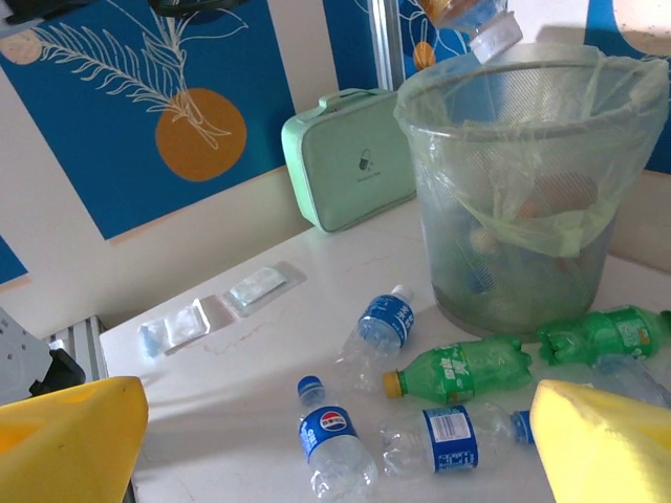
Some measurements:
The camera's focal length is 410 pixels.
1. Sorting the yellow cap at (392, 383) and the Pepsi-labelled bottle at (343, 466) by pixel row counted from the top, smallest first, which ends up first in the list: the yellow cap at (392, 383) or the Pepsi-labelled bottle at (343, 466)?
the yellow cap
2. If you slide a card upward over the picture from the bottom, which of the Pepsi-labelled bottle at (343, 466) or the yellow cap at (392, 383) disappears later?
the yellow cap
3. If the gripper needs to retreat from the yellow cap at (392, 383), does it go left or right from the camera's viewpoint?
left
